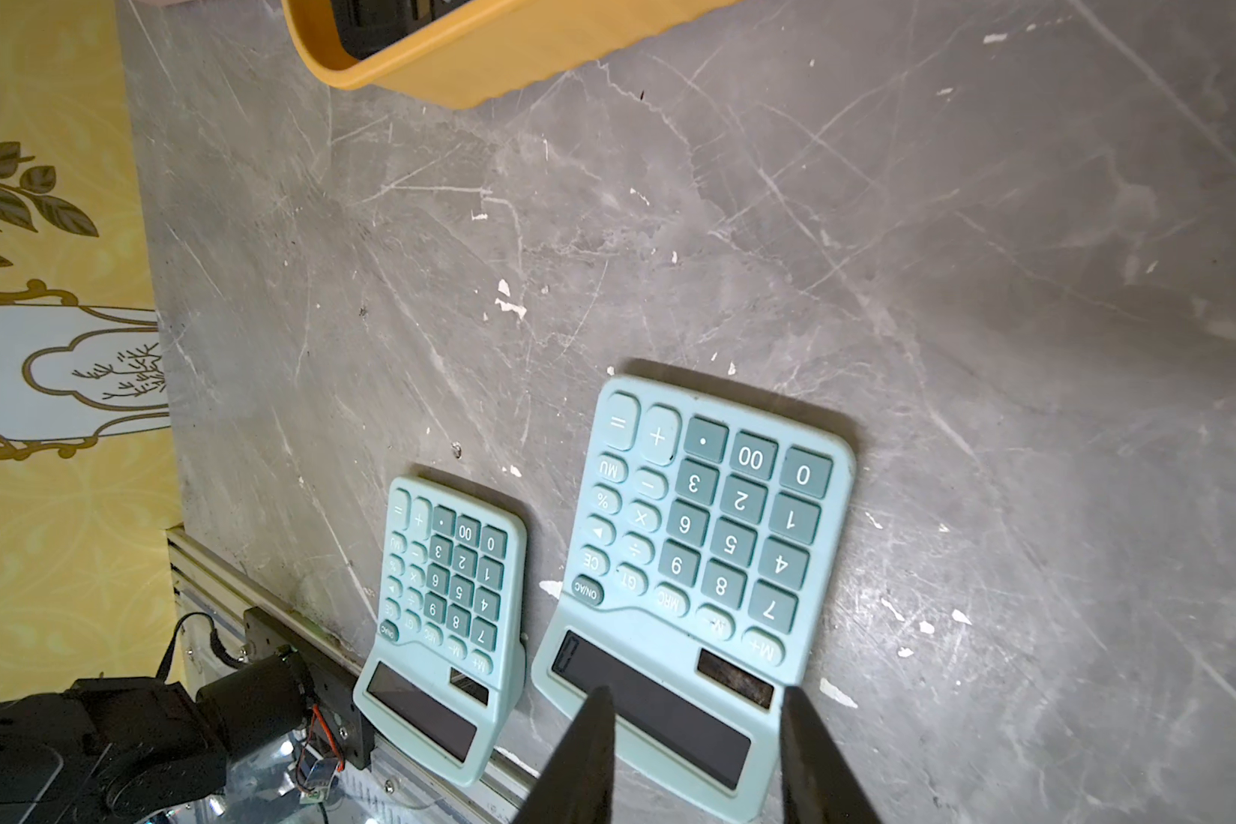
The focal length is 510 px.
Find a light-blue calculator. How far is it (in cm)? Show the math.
Position in the image: (714, 495)
Edge pixels: (642, 772), (735, 403)
Size in pixels = √((735 − 642)² + (772 − 403)²) = 381 px
Real size ≈ 14.9 cm
Distance = focal length × real size ÷ size in pixels = 510 × 14.9 ÷ 381 = 19.9 cm
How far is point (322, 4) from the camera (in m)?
0.232
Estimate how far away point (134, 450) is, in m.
0.565
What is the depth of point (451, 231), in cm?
29.3
